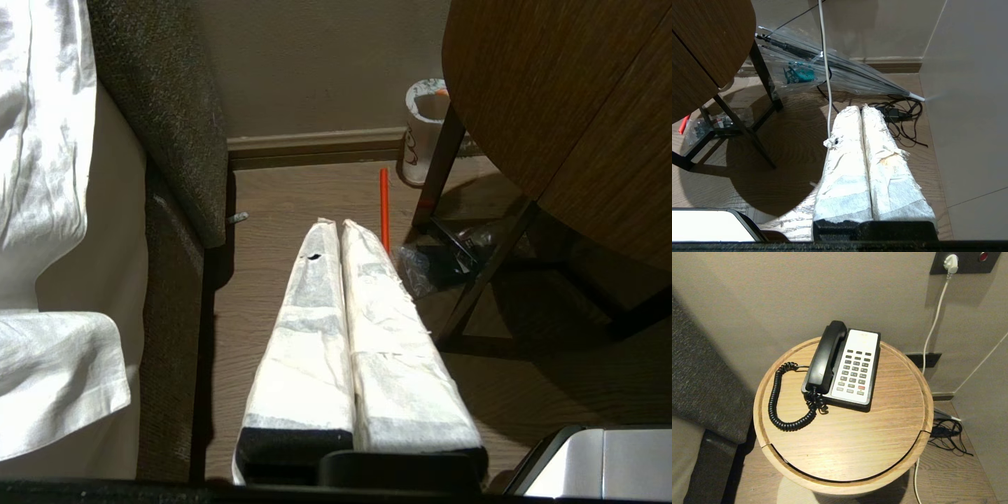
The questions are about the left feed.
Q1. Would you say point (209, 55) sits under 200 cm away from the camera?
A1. yep

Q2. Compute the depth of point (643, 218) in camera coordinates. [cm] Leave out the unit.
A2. 29.2

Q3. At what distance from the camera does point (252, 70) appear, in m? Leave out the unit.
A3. 0.719

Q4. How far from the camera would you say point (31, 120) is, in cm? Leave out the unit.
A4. 24.9

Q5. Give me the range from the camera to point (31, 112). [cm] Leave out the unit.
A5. 25.1

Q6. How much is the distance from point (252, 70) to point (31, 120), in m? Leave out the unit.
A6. 0.518

